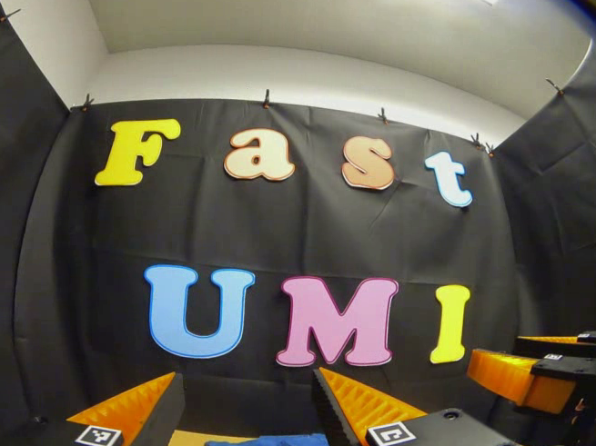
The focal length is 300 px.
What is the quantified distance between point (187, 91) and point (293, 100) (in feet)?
1.720

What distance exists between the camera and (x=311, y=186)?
938mm

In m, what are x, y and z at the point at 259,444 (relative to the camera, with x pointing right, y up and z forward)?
(-0.076, -0.754, 0.628)

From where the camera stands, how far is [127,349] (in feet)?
2.376

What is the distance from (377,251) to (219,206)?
52.4cm

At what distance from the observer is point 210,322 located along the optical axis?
78.9cm

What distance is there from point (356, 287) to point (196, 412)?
2.264 ft

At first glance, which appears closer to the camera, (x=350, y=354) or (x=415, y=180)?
(x=350, y=354)

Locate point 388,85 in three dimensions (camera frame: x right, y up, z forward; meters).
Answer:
(0.552, 0.889, 1.437)

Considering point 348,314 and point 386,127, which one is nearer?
point 348,314

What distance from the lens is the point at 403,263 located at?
89.3 centimetres

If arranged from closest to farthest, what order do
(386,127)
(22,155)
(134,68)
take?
(22,155) < (386,127) < (134,68)

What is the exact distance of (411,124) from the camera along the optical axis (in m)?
1.109

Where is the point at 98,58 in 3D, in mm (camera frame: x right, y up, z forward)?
(-1139, 1237, 1212)

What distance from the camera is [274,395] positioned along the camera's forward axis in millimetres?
744

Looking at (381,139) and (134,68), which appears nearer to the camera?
(381,139)

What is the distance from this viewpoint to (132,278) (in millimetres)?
792

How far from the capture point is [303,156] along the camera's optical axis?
971 millimetres

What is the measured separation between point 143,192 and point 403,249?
2.926 feet

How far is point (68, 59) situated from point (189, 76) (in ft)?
2.337

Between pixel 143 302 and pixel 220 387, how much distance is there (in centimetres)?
39.2

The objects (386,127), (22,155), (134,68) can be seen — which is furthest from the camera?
(134,68)

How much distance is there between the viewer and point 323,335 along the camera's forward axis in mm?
803
